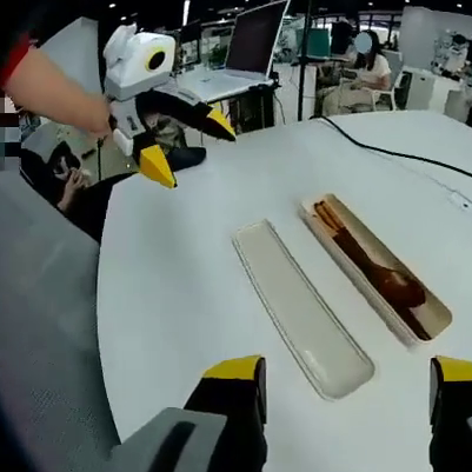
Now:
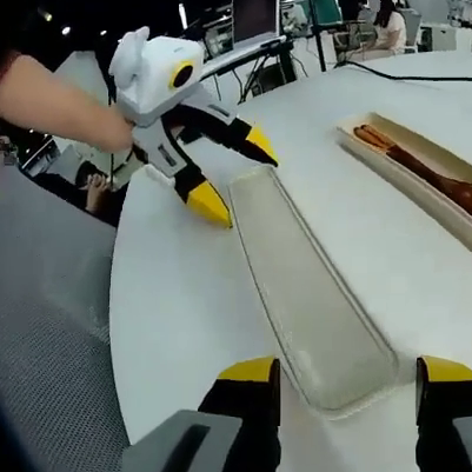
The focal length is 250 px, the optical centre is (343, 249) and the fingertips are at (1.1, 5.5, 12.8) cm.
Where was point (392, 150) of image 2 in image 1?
[340, 231]
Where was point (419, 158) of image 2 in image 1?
[359, 242]
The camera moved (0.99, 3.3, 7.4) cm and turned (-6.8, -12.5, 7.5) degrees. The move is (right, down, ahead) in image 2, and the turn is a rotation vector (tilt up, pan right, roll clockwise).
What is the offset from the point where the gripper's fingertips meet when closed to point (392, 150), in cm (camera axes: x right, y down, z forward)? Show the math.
Match in image 1: (340, 231)
Lens distortion: too large to triangulate
Estimated depth ≈ 22.3 cm
Right of the camera ≈ 4.7 cm
Down from the camera ≈ -9.5 cm
From the fingertips = (right, down, depth) - fingertips = (4.7, -9.5, 22.3) - (1.1, 5.5, 12.8) = (3.6, -15.0, 9.5) cm
Between the fingers? no
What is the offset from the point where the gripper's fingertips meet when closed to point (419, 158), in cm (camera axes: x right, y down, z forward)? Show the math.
Match in image 1: (359, 242)
Lens distortion: too large to triangulate
Estimated depth ≈ 21.2 cm
Right of the camera ≈ 7.1 cm
Down from the camera ≈ -8.4 cm
From the fingertips = (right, down, depth) - fingertips = (7.1, -8.4, 21.2) - (1.1, 5.5, 12.8) = (6.0, -13.9, 8.4) cm
Between the fingers? no
